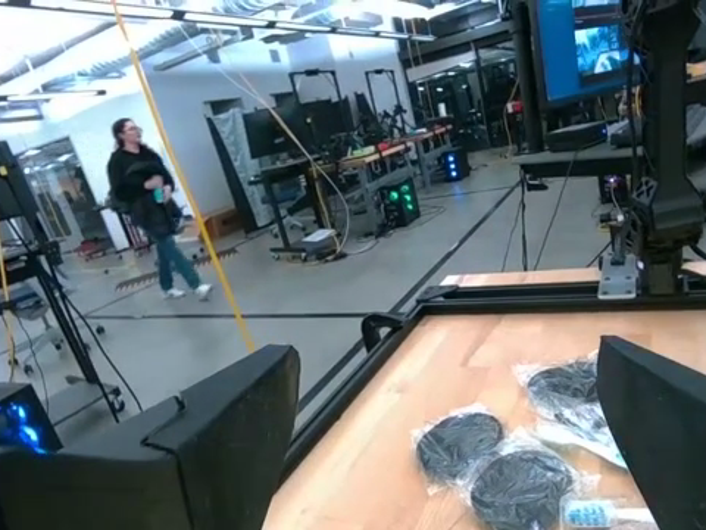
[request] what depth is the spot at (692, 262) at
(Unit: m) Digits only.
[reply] 0.741
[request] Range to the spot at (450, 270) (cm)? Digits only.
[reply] 348.0
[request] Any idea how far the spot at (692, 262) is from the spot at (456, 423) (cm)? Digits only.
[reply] 54.8
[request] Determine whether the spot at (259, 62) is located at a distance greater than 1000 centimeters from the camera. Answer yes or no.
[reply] No
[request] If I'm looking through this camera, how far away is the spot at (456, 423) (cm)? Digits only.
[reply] 49.5
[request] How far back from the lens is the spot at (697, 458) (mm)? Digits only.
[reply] 69
